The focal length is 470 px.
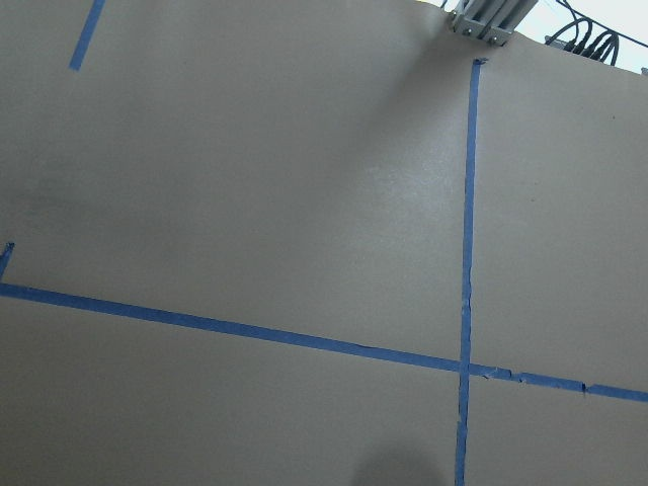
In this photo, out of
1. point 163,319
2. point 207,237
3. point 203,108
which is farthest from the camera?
point 203,108

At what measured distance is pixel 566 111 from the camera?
0.545 m

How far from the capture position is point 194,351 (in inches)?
14.97

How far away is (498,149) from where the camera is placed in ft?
1.665

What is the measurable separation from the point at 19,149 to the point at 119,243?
0.384ft

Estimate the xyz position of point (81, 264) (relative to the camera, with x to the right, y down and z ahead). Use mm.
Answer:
(-196, 15, 379)

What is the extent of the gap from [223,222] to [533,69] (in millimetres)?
406

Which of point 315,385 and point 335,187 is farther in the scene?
point 335,187

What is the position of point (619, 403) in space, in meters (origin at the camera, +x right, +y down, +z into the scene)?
(0.285, 0.153, 0.454)

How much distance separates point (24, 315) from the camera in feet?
1.180

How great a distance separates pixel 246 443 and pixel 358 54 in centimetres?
39.5

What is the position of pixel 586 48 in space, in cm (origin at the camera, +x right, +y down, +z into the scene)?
(35.6, -26.9, 63.7)

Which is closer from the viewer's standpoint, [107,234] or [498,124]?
[107,234]

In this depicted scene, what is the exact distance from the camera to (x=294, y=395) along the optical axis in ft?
1.273

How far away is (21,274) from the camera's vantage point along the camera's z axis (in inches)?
14.45

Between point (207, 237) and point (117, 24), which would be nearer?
point (207, 237)

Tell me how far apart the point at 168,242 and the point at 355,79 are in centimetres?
25.4

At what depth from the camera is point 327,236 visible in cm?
43.5

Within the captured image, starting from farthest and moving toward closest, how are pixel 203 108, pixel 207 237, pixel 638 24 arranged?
pixel 638 24 → pixel 203 108 → pixel 207 237

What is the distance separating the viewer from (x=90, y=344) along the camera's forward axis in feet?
1.195

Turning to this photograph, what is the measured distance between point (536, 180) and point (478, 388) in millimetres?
233

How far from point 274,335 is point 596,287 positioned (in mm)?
337

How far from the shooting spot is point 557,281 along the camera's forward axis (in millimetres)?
477
